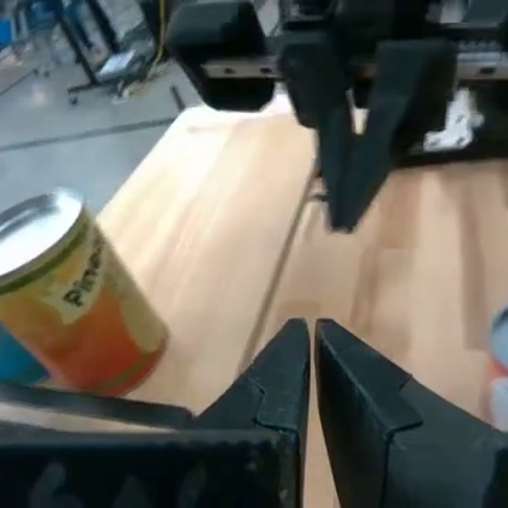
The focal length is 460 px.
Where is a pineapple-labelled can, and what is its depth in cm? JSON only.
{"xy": [37, 265], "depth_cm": 19.9}
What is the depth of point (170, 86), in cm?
357.7
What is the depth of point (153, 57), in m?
3.632
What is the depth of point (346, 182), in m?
0.194
